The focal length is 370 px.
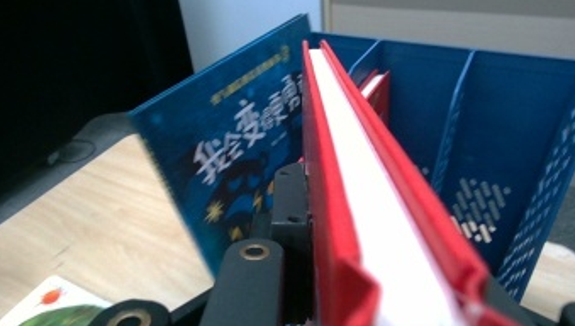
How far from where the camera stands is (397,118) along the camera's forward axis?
381 mm

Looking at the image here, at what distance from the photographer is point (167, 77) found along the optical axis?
5.641 feet

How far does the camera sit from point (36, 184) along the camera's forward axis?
1686mm

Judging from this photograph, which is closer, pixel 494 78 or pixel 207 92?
pixel 207 92

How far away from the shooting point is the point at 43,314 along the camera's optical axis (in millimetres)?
443

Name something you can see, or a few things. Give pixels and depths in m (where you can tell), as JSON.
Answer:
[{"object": "rack", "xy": [530, 153], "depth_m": 0.334}, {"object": "blue book", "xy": [224, 157], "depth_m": 0.296}, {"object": "red book", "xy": [377, 247]}]

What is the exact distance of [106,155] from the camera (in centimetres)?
72.6

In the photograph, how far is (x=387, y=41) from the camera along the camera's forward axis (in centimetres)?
34.2

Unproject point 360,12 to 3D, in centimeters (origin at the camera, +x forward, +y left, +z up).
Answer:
(143.8, -28.6, 58.5)

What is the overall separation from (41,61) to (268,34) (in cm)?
156.8

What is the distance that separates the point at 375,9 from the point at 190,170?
52.77 inches

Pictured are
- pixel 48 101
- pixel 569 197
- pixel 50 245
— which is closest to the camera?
pixel 50 245

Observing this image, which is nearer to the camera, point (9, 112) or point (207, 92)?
point (207, 92)

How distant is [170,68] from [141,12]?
0.264m

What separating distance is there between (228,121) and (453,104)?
0.170 metres

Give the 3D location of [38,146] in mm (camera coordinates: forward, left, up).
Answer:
(1610, 1082, 69)

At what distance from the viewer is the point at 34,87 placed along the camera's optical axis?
1517mm

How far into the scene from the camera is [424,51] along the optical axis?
0.330 m
